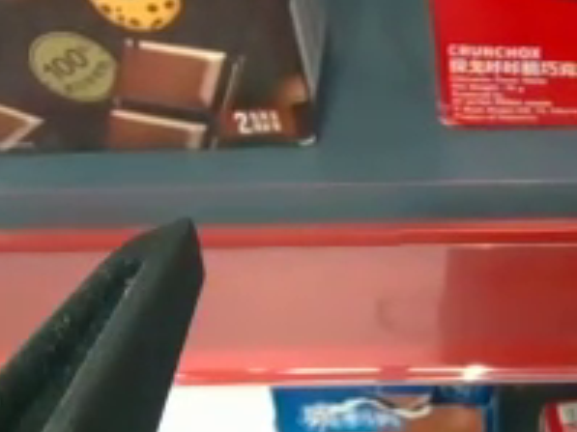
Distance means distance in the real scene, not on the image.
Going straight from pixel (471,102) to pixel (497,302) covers 4.5 cm.
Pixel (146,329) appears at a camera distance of 11.3 cm.
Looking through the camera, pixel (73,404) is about 9.6 cm away.
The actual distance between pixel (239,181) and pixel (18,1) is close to 5.6 cm.
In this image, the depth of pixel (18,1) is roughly 20.8 cm.
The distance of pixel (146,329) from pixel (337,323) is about 10.8 cm.
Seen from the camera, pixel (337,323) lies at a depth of 21.6 cm.
